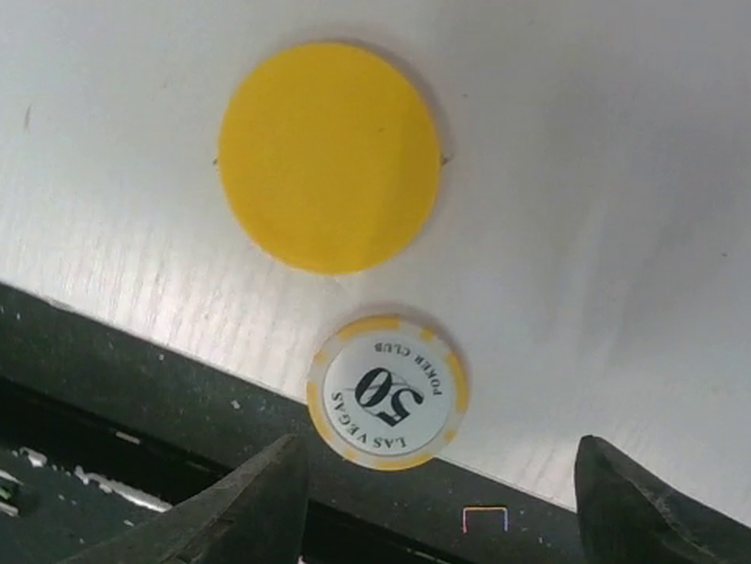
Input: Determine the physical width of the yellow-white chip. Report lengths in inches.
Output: 1.6 in
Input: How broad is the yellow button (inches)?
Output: 1.9 in
